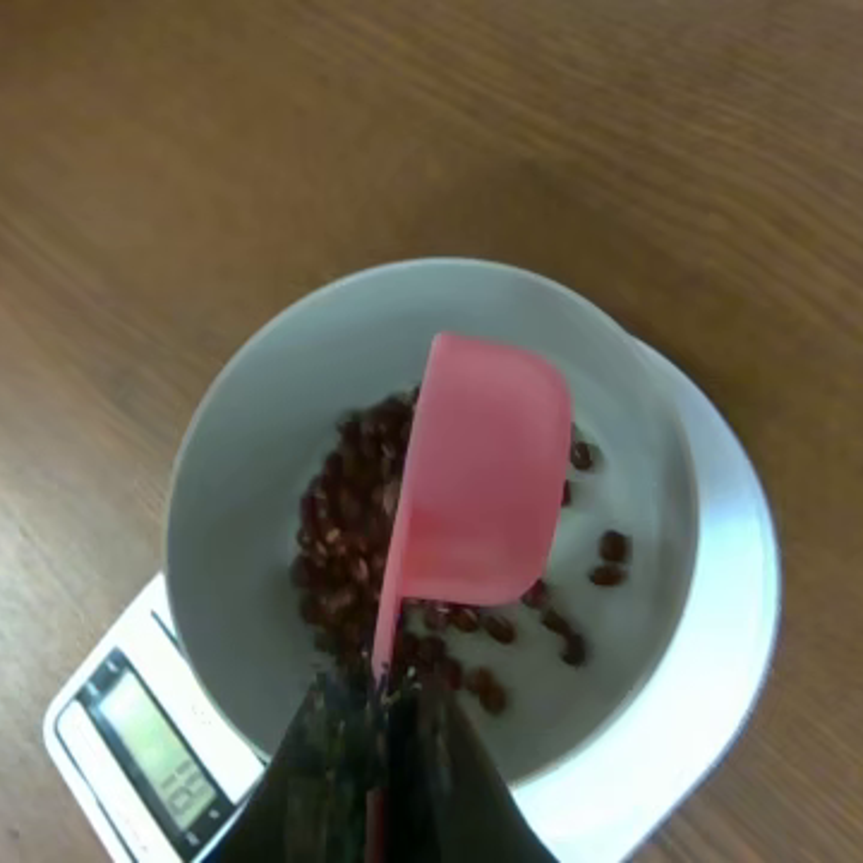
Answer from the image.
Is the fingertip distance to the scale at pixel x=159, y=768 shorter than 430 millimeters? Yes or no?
Yes.
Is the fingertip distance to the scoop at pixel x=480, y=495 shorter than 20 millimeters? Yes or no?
No.
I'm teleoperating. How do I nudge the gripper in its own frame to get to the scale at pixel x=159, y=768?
Left 74 millimeters, then down 124 millimeters, then forward 102 millimeters.
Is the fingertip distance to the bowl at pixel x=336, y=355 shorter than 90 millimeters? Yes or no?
No.
